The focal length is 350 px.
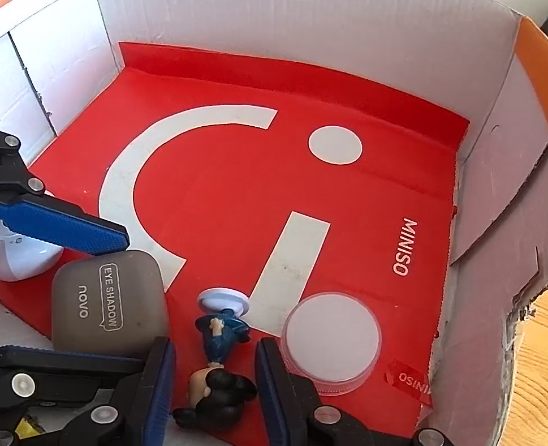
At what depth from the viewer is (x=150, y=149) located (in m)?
0.20

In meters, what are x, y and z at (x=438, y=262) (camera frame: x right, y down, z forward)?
(0.083, 0.017, 0.161)

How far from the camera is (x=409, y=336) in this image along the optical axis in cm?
13.7

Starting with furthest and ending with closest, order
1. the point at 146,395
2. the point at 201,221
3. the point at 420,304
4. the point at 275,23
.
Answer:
the point at 275,23, the point at 201,221, the point at 420,304, the point at 146,395

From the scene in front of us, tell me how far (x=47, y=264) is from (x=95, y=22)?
0.19 metres

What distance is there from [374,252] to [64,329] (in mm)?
140

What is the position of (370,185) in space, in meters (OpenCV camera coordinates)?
(0.053, -0.021, 0.188)

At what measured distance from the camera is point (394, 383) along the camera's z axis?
12.2 cm

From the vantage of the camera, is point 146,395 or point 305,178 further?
point 305,178

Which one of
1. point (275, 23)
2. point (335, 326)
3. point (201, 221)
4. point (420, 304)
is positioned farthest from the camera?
point (275, 23)

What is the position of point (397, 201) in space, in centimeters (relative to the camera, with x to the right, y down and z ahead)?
(6.7, -1.2, 18.2)

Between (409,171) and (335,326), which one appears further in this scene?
(409,171)

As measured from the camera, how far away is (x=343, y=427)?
7.0 centimetres

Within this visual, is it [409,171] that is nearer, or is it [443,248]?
[443,248]

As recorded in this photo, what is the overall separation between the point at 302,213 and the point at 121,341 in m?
0.10

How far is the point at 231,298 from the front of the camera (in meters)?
0.13

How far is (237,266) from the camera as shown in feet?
0.51

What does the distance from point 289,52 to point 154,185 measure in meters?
0.12

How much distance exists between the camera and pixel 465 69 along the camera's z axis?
0.16 m

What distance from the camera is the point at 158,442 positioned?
0.228ft

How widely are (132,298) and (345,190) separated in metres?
0.12

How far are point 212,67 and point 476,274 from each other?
8.07 inches

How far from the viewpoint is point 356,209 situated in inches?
7.01
